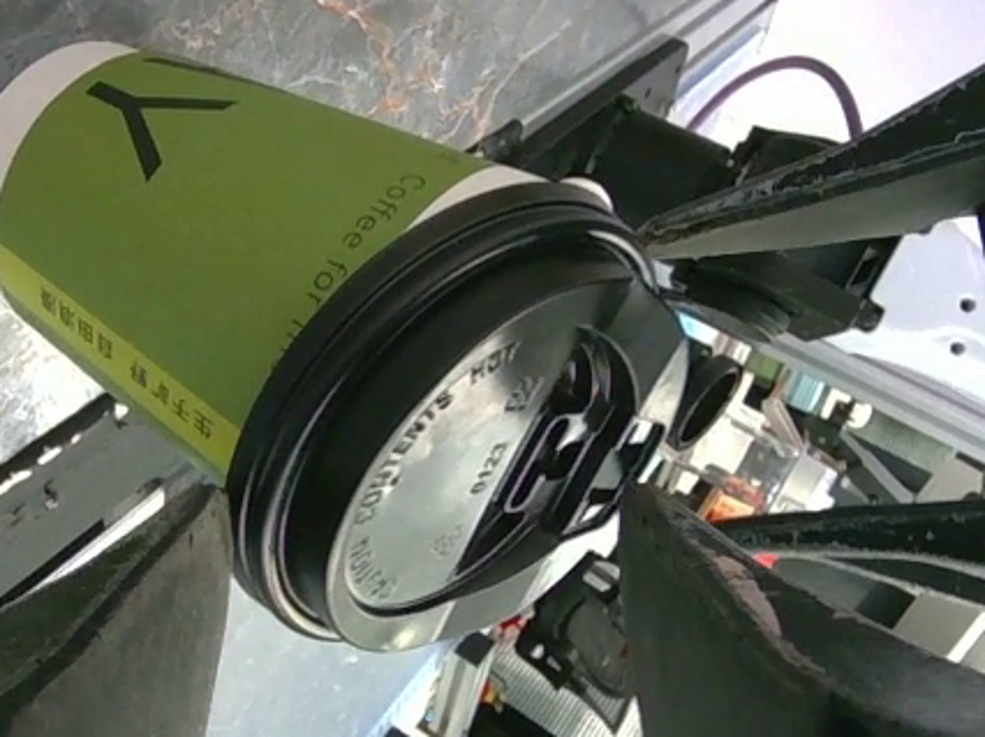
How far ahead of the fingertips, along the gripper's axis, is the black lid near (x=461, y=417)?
1.0cm
